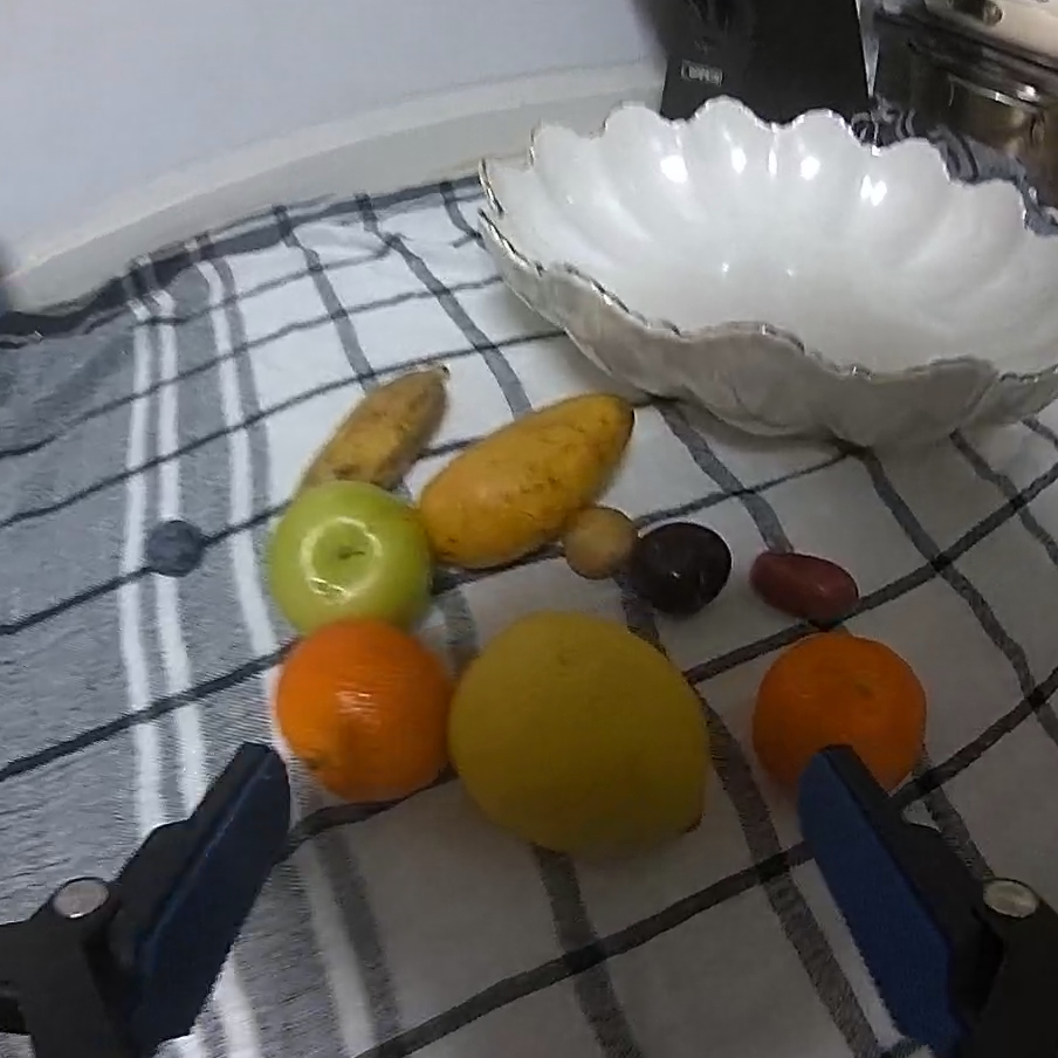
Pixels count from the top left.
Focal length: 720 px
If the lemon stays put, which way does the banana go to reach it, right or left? right
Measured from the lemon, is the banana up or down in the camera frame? up
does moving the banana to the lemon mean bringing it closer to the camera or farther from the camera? closer
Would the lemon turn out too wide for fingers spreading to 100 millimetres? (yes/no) no
